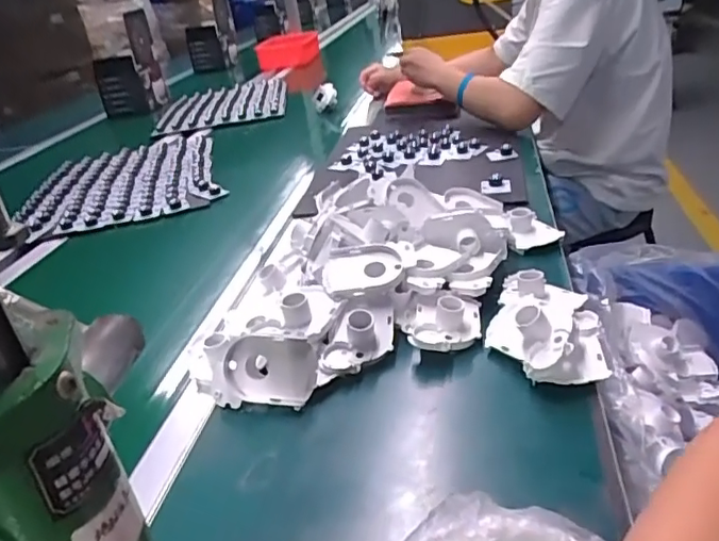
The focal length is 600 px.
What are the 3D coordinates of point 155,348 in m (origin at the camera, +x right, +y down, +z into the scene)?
(-0.366, 0.141, 1.079)

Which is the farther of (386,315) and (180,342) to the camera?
(180,342)

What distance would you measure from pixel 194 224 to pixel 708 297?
83.0cm

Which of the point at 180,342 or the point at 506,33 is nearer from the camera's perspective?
the point at 180,342

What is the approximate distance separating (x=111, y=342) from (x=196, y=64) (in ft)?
6.829

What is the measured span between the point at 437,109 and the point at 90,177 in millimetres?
715

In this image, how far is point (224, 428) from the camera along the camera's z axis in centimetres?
54.1

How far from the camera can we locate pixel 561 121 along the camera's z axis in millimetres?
1165

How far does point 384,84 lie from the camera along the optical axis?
1.417m

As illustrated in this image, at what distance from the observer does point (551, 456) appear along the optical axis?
0.464m

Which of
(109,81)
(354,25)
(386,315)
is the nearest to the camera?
(386,315)

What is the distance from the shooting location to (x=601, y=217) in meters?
1.262

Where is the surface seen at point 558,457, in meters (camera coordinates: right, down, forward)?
(0.153, 0.144, 0.462)

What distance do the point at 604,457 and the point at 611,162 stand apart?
0.869 meters

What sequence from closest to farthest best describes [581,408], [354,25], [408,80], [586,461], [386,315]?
[586,461] → [581,408] → [386,315] → [408,80] → [354,25]

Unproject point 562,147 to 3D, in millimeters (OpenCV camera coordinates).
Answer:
(415, -252, 1230)

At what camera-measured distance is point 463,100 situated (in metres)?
1.095

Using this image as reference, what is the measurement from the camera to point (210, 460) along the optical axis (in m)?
0.500

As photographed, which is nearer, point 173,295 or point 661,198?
point 173,295

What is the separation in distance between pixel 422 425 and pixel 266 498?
13.9 centimetres

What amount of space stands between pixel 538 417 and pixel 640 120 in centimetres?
90.6

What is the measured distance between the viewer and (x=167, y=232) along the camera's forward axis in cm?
99.9

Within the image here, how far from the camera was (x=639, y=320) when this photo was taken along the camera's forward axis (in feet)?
2.886
